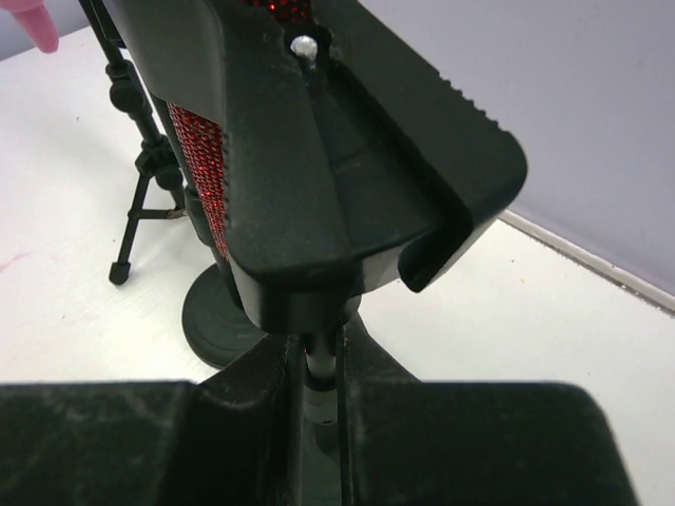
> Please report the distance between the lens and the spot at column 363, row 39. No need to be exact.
7 cm
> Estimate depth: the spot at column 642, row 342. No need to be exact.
34 cm
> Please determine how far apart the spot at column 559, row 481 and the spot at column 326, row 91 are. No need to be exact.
6 cm
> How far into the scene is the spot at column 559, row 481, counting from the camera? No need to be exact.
3 cm
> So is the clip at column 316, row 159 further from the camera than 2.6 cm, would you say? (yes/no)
yes
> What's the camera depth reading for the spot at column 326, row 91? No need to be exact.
7 cm
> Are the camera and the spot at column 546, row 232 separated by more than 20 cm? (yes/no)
yes
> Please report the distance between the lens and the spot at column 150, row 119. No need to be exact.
32 cm
